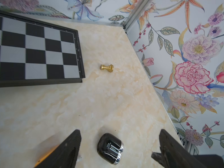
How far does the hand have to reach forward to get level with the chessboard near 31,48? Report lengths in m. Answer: 0.169 meters
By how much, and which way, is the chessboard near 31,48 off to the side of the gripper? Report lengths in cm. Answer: 21.0 centimeters left
